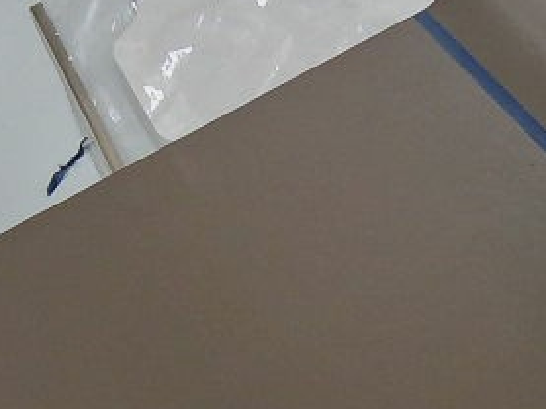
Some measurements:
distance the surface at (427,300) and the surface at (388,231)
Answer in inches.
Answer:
2.0in
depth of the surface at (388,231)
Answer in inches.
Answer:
20.6in
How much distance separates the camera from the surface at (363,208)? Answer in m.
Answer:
0.534m
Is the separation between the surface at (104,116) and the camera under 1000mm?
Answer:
yes
